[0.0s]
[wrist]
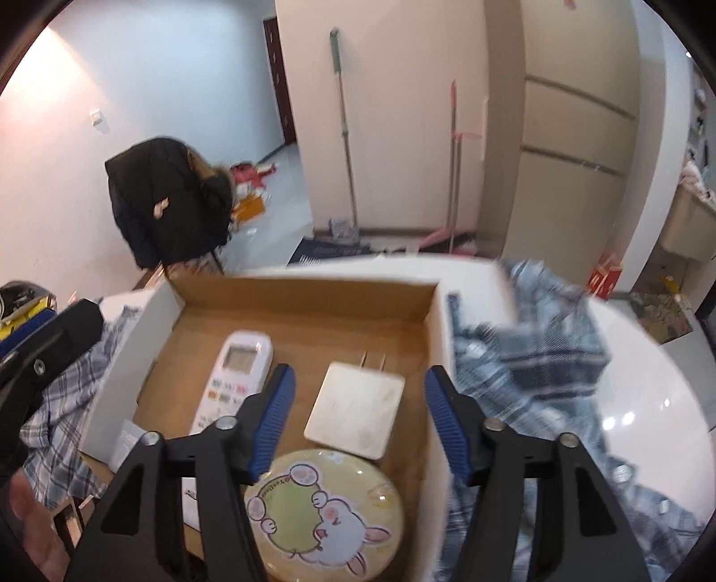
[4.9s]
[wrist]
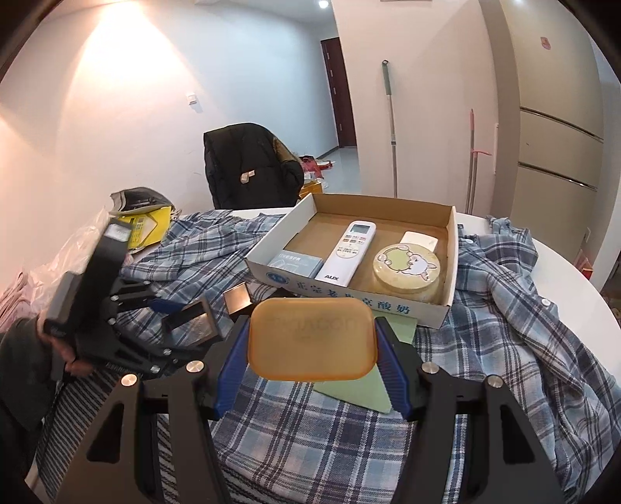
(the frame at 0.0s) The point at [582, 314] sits 0.17 metres from the camera.
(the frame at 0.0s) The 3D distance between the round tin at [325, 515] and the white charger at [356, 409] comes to 0.06 metres.
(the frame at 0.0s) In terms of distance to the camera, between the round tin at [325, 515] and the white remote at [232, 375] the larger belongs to the white remote.
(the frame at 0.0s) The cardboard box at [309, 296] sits 0.20 metres from the camera.
